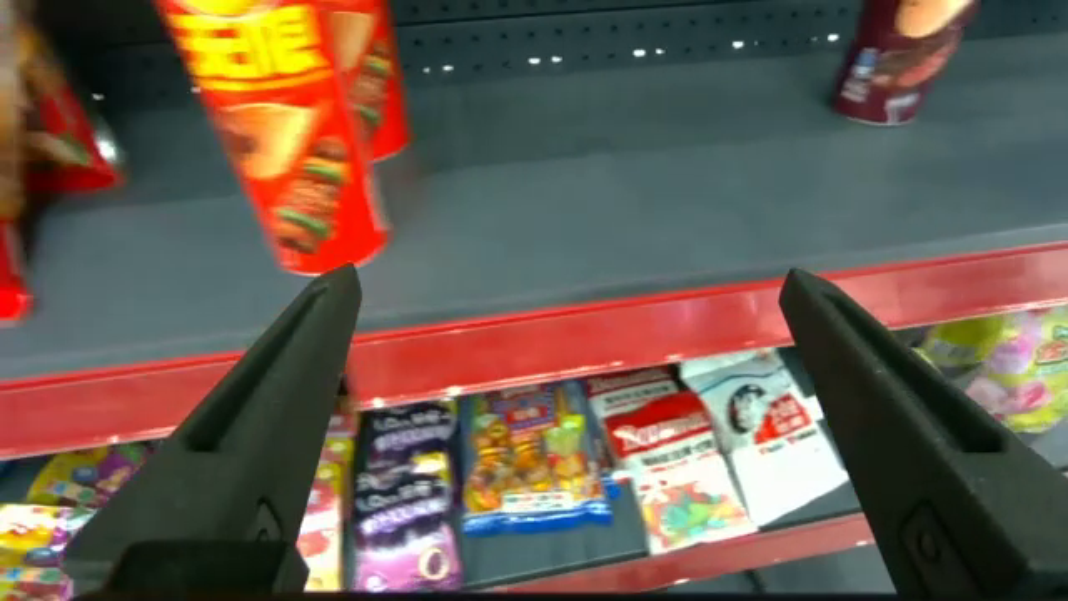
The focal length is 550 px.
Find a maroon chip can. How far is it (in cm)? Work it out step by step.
Pixel: (910, 30)
Opposite edges: (854, 37), (941, 69)
Size in pixels = sqrt((941 - 854)^2 + (69 - 37)^2) = 93 px
True size: about 6.5 cm
Distance = focal length * true size / size in pixels = 550 * 6.5 / 93 = 38.4 cm
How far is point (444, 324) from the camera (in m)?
0.280
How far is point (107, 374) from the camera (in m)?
0.269
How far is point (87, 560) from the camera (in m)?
0.061
